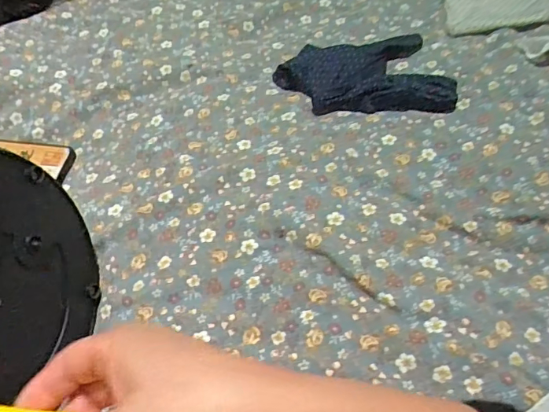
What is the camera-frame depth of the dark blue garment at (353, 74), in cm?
44.9
